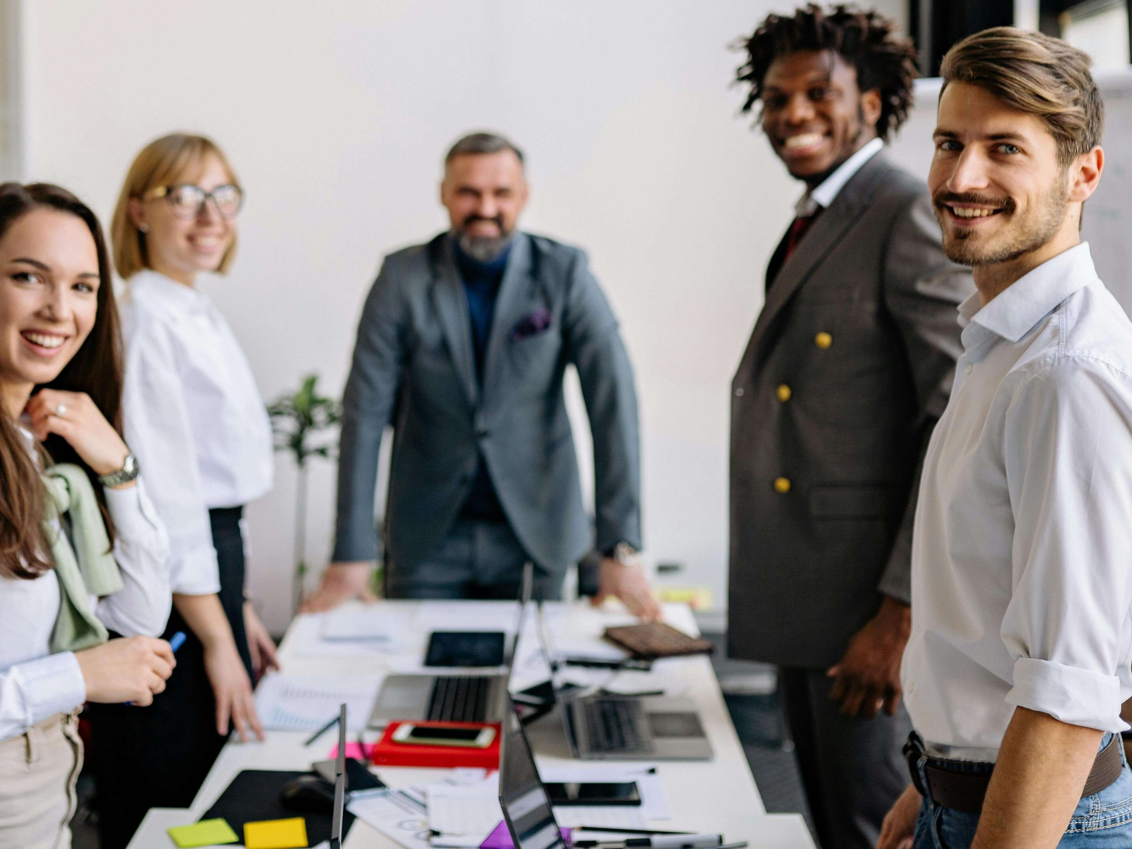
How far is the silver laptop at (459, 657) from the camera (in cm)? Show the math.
Opposite edges: (369, 727), (529, 604)
True size ≈ 36.4 cm
Size in the image = sqrt((529 - 369)^2 + (727 - 604)^2) = 202 px
Focal length ≈ 1190 px
Distance = focal length * true size / size in the image = 1190 * 36.4 / 202 = 214.4 cm
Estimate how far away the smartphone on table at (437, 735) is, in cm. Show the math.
Opposite edges: (391, 735), (494, 737)
True size ≈ 16.8 cm
Size in the image = sqrt((494 - 391)^2 + (737 - 735)^2) = 103 px
Distance = focal length * true size / size in the image = 1190 * 16.8 / 103 = 194.1 cm
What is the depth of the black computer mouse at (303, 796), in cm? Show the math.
Opposite edges: (279, 793), (334, 793)
True size ≈ 7.9 cm
Size in the image = 334 - 279 = 55 px
Distance = focal length * true size / size in the image = 1190 * 7.9 / 55 = 170.9 cm
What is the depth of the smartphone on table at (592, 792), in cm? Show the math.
Opposite edges: (546, 793), (639, 793)
True size ≈ 13.7 cm
Size in the image = 639 - 546 = 93 px
Distance = focal length * true size / size in the image = 1190 * 13.7 / 93 = 175.3 cm
